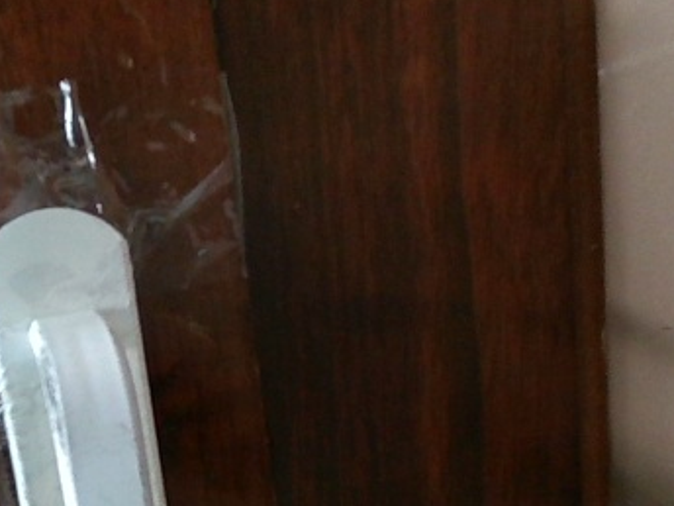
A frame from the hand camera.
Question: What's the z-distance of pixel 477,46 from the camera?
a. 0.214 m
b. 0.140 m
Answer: a

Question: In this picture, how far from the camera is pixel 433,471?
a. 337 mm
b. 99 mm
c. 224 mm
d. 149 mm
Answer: c

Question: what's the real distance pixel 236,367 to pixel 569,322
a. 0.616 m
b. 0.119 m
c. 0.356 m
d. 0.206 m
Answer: b

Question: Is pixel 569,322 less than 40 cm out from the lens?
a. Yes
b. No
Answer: a

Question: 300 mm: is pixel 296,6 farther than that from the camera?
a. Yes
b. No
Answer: b

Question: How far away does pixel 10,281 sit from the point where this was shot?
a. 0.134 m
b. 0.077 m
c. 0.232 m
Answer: a

